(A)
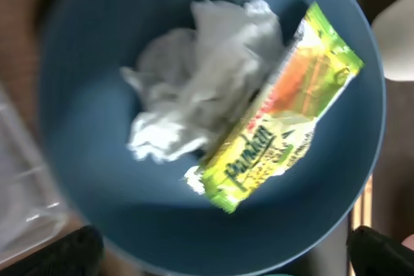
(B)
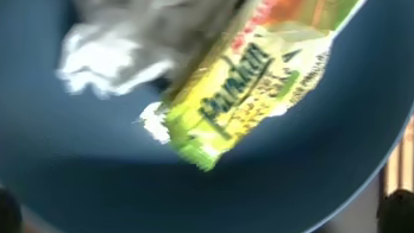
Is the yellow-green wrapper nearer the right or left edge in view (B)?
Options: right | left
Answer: right
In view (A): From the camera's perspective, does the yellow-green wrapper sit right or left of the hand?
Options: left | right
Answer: right
